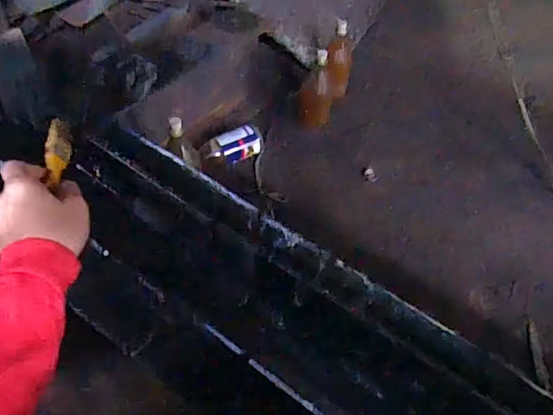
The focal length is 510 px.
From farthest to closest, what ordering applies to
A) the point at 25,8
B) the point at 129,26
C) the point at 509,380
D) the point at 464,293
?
the point at 129,26 > the point at 25,8 > the point at 464,293 > the point at 509,380

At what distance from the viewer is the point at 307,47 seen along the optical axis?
121.3 centimetres

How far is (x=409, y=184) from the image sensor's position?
100.6 cm

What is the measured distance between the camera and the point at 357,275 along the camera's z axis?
1.708 feet

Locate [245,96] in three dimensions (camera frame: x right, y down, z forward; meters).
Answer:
(-0.069, -0.251, 1.138)

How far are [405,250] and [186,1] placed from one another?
29.52 inches

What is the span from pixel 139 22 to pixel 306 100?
0.409 meters

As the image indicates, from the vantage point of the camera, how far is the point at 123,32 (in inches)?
43.87

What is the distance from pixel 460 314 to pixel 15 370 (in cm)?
73.3

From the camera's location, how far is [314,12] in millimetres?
1316

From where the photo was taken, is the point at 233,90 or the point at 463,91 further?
the point at 463,91

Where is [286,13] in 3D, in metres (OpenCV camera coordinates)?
(0.024, -0.488, 1.266)

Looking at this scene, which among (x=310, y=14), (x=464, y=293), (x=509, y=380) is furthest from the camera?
(x=310, y=14)

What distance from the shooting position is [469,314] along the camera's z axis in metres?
0.863

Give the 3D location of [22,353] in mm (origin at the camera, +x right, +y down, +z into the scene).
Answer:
(-172, 98, 343)

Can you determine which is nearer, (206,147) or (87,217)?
(87,217)

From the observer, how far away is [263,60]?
1123mm

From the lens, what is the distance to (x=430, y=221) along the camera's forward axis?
95.5cm

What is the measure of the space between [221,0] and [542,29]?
1.057 m

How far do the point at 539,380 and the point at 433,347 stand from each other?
16.26 inches

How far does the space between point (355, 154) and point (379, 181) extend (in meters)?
0.083

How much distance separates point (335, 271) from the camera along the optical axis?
0.525 meters
